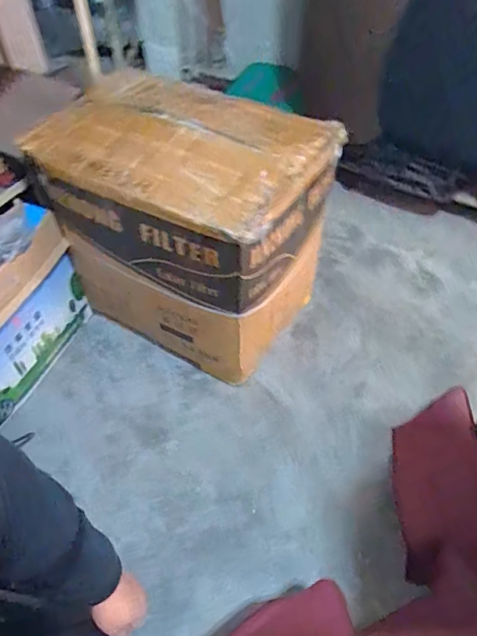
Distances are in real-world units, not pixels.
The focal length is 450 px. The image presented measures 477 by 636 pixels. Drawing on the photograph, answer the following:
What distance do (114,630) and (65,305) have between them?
3.865ft

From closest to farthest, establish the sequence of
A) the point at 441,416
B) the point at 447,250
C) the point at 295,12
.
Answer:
the point at 441,416 < the point at 447,250 < the point at 295,12

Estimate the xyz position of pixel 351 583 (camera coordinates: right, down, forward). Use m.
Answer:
(0.292, 0.685, 1.081)

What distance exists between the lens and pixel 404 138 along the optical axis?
1.911m

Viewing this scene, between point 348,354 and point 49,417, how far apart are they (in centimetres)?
100.6

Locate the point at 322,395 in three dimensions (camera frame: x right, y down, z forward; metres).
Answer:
(0.271, 0.263, 1.459)

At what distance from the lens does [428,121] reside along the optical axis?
6.047 ft

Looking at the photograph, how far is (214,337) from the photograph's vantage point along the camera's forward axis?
1322mm

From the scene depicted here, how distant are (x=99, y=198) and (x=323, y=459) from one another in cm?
92.9

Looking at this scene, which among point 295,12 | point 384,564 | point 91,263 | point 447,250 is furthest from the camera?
point 295,12

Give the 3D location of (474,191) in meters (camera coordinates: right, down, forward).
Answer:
(0.884, -0.451, 1.851)

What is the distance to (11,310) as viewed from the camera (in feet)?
4.142

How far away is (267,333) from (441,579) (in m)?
0.798

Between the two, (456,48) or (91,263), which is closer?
(91,263)

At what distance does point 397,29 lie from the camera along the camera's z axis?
1741 millimetres

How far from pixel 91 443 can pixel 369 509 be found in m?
0.841

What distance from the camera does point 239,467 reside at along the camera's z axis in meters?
1.258

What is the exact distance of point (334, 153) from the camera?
127.4 centimetres

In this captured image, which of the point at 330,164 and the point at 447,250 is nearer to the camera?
the point at 330,164

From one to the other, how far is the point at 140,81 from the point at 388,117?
0.969 m

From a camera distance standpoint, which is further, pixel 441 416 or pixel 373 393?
pixel 373 393

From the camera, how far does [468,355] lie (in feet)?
4.867

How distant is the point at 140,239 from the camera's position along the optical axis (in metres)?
1.185
